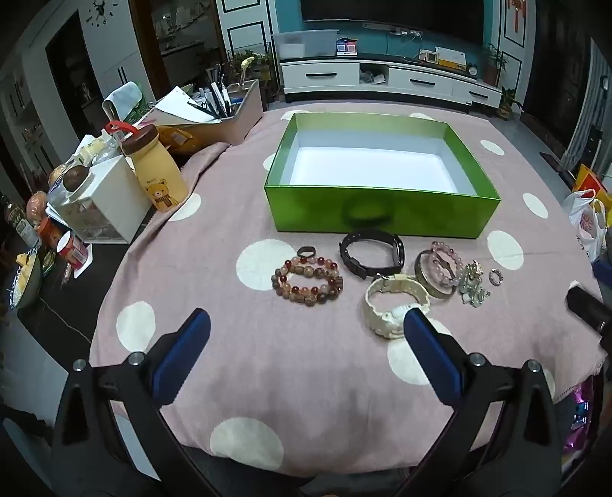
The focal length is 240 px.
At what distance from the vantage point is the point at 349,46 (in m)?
1.332

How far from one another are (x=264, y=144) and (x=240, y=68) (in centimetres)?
164.2

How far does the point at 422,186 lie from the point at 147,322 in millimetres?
424

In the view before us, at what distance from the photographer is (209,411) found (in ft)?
0.548

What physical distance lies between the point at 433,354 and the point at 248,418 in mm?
179

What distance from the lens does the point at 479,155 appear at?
378 mm

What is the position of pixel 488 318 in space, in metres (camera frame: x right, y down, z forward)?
(0.203, 0.085, 0.193)

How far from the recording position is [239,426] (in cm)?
15.9

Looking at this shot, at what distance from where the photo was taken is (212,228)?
308 mm

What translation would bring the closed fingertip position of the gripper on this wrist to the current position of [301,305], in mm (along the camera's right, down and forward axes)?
(-5, 29, 102)

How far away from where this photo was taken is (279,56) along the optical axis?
4.431 ft

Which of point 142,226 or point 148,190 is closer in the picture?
point 148,190

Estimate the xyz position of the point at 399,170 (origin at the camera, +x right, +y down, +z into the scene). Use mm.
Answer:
(153, -117, 348)

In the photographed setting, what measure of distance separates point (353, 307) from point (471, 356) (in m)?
0.166

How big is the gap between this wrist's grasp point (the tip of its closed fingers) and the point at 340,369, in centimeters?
10.5

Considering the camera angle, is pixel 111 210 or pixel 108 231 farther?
pixel 108 231

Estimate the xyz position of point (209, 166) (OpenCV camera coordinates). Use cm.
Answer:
(-18.5, -14.5, 40.9)

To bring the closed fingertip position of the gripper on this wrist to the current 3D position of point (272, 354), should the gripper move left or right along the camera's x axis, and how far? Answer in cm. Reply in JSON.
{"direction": "left", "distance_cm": 3.2}

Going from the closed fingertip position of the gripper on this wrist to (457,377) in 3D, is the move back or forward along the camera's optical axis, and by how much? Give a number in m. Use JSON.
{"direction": "back", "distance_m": 0.075}

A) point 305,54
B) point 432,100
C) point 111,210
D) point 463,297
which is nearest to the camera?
point 463,297

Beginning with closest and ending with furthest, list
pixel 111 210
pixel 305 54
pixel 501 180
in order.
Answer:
pixel 111 210 → pixel 501 180 → pixel 305 54

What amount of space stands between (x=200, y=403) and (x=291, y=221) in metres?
0.225

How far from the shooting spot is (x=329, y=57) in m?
1.357

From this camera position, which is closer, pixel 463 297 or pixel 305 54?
pixel 463 297

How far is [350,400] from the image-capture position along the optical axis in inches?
6.69

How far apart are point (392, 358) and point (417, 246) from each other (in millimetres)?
137

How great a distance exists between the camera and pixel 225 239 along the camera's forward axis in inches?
11.60
